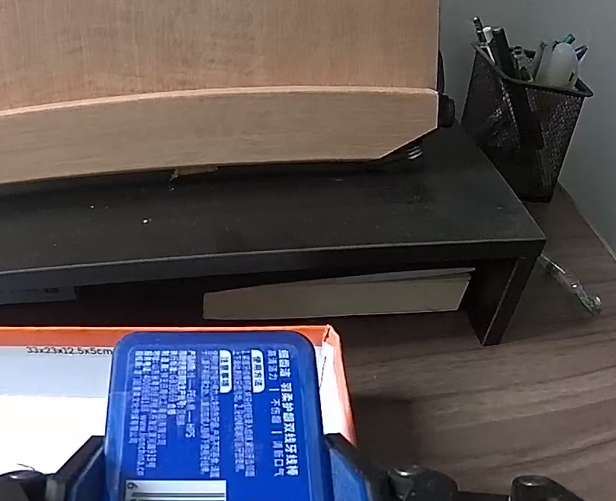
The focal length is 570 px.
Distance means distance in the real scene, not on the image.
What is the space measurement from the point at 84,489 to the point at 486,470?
8.01 inches

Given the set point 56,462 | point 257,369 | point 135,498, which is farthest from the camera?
point 56,462

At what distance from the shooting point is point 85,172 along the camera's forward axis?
250 mm

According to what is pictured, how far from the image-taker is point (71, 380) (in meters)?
0.239

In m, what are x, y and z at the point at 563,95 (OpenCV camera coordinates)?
(0.183, -0.111, 0.364)

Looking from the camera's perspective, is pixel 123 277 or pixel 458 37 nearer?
pixel 123 277

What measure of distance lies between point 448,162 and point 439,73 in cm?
4.8

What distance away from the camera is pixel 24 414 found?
0.236 m

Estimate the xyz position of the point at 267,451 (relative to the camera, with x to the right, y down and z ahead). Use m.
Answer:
(-0.008, 0.045, 0.122)

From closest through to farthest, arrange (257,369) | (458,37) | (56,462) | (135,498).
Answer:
(135,498), (257,369), (56,462), (458,37)

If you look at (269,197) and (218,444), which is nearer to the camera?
(218,444)

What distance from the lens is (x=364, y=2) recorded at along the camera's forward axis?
25.6cm

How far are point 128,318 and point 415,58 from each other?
201 millimetres

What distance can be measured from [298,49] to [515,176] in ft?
0.751

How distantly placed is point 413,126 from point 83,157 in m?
0.158

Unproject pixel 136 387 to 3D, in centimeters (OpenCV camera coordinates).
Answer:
(-4.1, 3.3, 12.8)

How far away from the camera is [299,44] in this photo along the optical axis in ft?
0.852

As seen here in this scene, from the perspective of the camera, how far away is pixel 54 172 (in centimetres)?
24.6

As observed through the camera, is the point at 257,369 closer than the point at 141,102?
Yes

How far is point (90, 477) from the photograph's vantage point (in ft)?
0.340

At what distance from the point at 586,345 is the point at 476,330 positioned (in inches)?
2.98

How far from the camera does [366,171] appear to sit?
0.937ft

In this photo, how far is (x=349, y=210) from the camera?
25.9 cm
